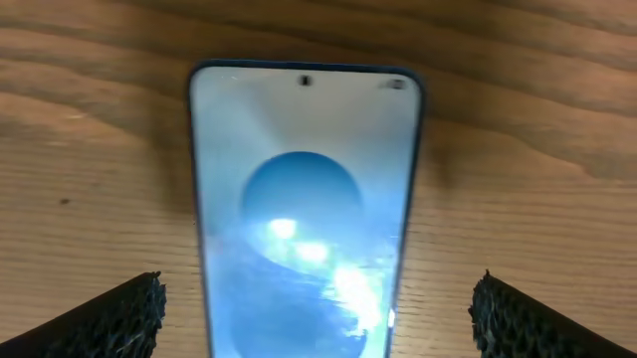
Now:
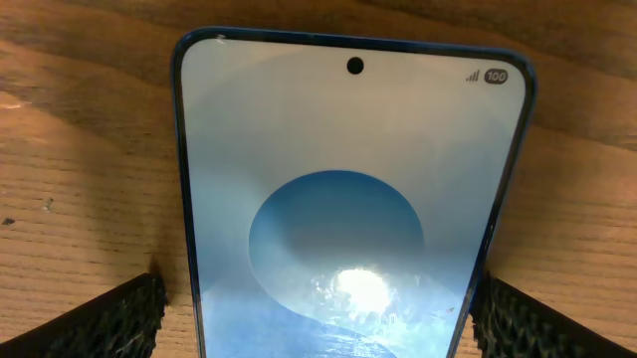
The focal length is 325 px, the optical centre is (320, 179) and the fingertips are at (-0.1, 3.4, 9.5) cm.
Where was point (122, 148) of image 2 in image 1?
[153, 144]
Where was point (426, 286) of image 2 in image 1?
[371, 238]
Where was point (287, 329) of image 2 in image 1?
[269, 278]
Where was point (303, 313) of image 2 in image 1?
[282, 264]
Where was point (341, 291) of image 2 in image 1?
[307, 245]
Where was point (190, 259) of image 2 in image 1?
[197, 223]
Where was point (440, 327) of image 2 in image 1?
[384, 271]
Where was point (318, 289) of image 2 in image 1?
[290, 244]
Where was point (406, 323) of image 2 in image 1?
[358, 269]
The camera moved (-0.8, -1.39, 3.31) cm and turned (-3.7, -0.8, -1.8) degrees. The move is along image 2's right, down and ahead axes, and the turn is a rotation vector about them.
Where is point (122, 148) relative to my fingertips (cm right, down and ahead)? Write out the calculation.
In image 1: (153, 144)
Lens distortion: small
With the camera's turn undone = (153, 144) rotated by (3.7, 0.8, 1.8) degrees = (159, 118)
Disparity in x = 159 - 122 = 37 px
Pixels from centre = 159 - 320 = -161 px
Depth = (focal length * move right - pixels from centre * move ahead) / disparity = (325 * (-0.8) - (-161) * 3.31) / 37 = (-260 - (-532.91)) / 37 = 272.91 / 37 = 7.4 cm
Right of the camera = (x - centre x) * depth / focal length = (122 - 320) * 7.4 / 325 = -4.5 cm
Down from the camera = (y - centre y) * depth / focal length = (148 - 179) * 7.4 / 325 = -0.7 cm
Offset = (right, down, depth) - fingertips = (-4.5, -0.7, 7.4) - (-0.1, 3.4, 9.5) = (-4.4, -4.1, -2.1) cm
Between the fingers? no
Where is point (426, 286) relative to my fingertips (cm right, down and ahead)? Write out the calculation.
In image 1: (371, 238)
Lens distortion: small
With the camera's turn undone = (371, 238) rotated by (3.7, 0.8, 1.8) degrees = (374, 218)
Disparity in y = 218 - 286 = -68 px
Pixels from centre = 218 - 179 = 39 px
Depth = (focal length * move down - pixels from centre * move ahead) / disparity = (325 * (-1.39) - 39 * 3.31) / (-68) = (-451.75 - 129.09) / (-68) = -580.84 / (-68) = 8.5 cm
Right of the camera = (x - centre x) * depth / focal length = (426 - 320) * 8.5 / 325 = 2.8 cm
Down from the camera = (y - centre y) * depth / focal length = (286 - 179) * 8.5 / 325 = 2.8 cm
Offset = (right, down, depth) - fingertips = (2.8, 2.8, 8.5) - (-0.1, 3.4, 9.5) = (2.9, -0.6, -1.0) cm
Between the fingers? maybe
